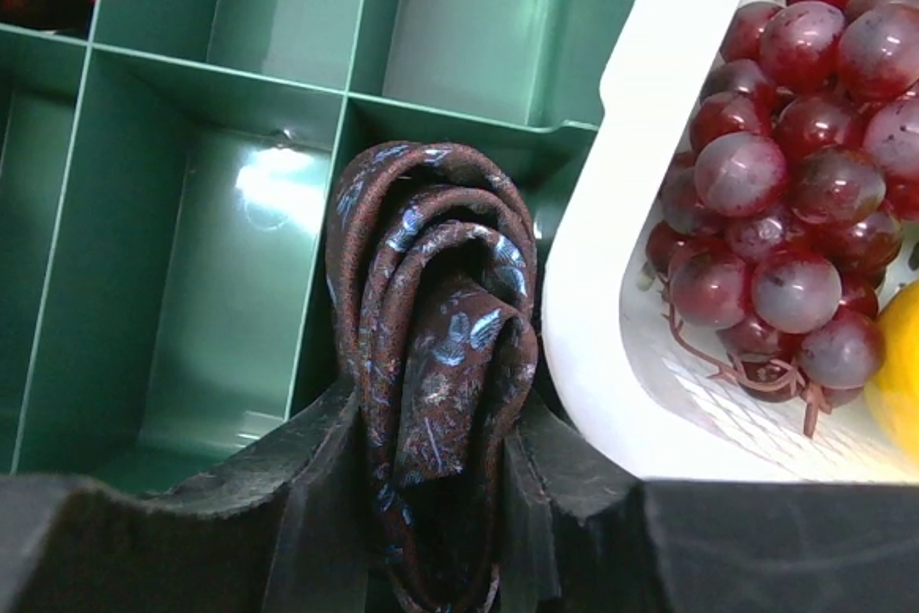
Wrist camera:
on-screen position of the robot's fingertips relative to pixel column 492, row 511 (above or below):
Above.
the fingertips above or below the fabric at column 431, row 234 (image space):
Below.
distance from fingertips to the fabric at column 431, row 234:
50 millimetres.
